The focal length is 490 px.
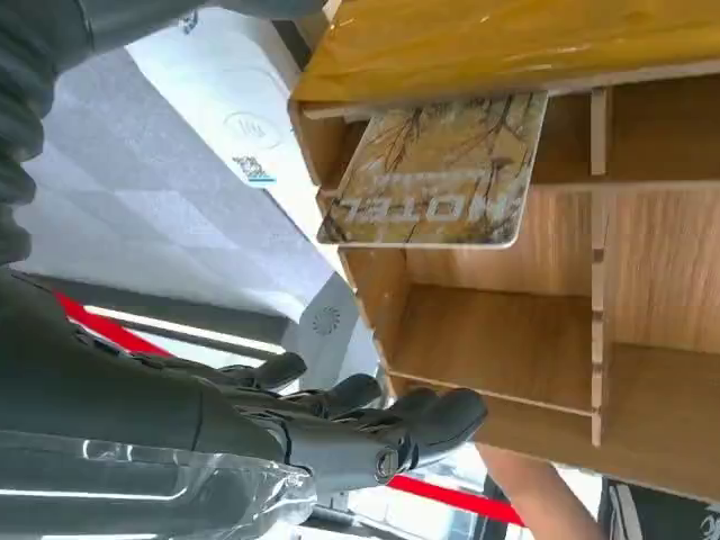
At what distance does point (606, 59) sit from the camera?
12.0 centimetres

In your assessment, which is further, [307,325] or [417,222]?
[307,325]

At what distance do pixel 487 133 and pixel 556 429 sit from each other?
0.154 meters

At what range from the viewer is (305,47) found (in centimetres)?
22.0

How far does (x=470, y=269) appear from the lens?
0.245 m

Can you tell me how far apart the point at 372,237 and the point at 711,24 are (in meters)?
0.092

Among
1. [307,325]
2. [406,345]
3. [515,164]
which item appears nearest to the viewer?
[515,164]

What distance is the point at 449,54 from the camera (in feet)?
0.482

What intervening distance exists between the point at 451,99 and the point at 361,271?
0.100 m

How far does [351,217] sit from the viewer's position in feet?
0.433

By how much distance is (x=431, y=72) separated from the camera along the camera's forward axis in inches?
5.76

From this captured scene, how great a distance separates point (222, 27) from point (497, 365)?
190 millimetres

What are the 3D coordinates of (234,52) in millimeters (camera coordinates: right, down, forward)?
(-55, -95, 212)

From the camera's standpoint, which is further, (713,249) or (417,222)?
(713,249)

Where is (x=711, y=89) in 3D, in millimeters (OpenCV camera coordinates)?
(101, -52, 139)

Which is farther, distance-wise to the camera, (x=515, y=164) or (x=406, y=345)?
(x=406, y=345)

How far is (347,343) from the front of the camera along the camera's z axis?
1407mm

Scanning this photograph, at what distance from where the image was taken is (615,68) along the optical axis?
0.118 meters

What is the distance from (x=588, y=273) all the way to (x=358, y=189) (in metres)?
0.130

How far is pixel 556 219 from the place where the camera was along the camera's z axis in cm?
20.4

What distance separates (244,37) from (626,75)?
0.150 metres

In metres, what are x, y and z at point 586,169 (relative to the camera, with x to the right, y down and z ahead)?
(0.066, -0.029, 0.141)

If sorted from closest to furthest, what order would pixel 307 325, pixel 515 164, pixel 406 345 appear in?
pixel 515 164, pixel 406 345, pixel 307 325
